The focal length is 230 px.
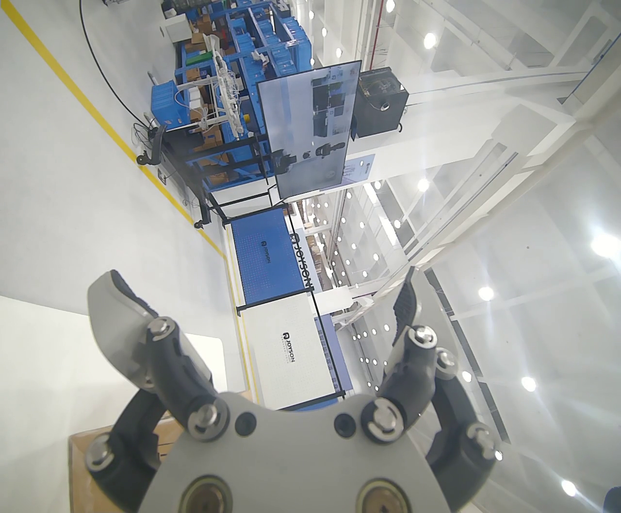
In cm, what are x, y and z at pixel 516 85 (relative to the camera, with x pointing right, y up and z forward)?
(302.6, 240.6, 287.7)

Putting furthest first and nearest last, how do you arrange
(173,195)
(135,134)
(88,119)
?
(173,195)
(135,134)
(88,119)

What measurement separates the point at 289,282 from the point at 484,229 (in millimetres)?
4327

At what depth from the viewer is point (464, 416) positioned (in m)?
0.066

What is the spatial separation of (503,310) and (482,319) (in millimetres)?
547

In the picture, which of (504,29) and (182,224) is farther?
(504,29)

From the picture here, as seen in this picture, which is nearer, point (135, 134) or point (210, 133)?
point (135, 134)

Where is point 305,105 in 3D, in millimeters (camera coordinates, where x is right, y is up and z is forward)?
(69, 1261, 1856)

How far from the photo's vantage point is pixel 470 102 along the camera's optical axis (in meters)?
3.004

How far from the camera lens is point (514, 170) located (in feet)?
11.896

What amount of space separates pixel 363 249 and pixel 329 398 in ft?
16.578

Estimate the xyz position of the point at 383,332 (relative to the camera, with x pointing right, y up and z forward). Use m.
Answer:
(2.806, -2.303, 7.479)

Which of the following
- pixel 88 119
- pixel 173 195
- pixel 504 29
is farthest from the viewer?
pixel 504 29

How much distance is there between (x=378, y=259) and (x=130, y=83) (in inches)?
258.14

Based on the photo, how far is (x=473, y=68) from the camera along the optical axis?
3.169 metres

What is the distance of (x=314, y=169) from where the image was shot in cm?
260.1

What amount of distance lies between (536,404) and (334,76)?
6.107m

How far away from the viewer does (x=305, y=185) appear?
2830 millimetres

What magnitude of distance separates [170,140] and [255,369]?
9.073ft

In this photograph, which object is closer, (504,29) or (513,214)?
(504,29)

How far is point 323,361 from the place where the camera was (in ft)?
9.762

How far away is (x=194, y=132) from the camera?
7.062 feet

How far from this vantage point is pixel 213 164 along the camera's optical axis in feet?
8.637
